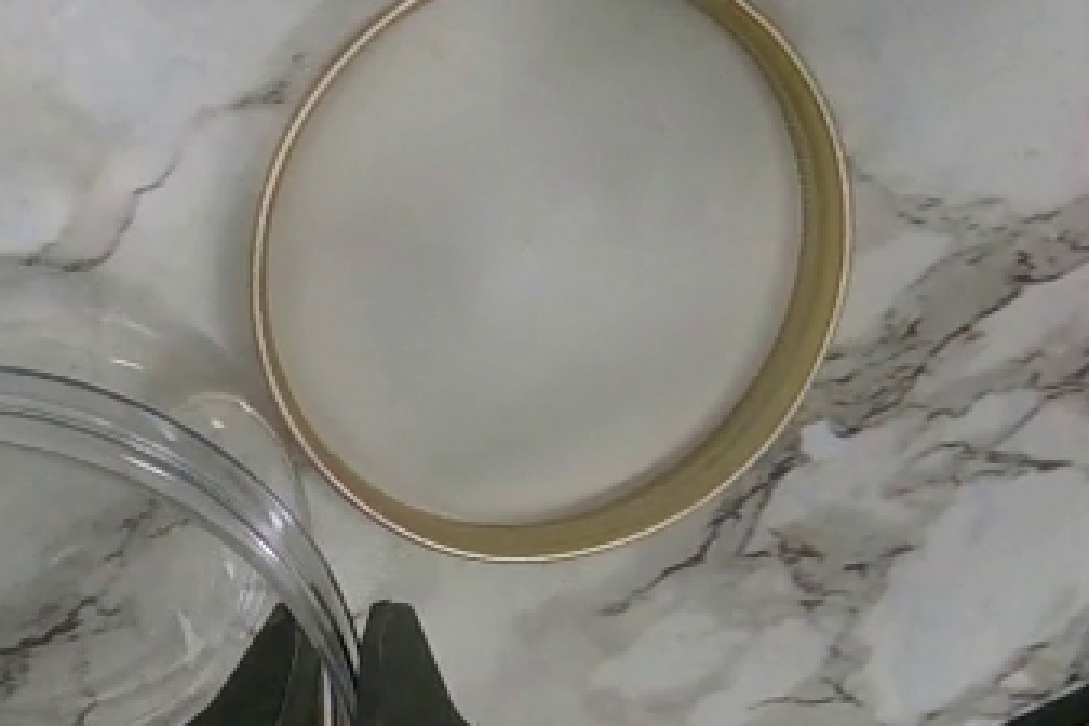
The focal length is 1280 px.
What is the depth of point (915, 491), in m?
0.212
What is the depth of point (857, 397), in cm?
20.3
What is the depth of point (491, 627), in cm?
20.5
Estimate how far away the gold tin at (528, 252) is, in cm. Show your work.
Actual size ≈ 8.9 cm
Edge pixels: (254, 252), (847, 252)
Size in the image = 847 - 254 = 593 px
Depth = focal length * actual size / size in the image = 1280 * 8.9 / 593 = 19.2 cm
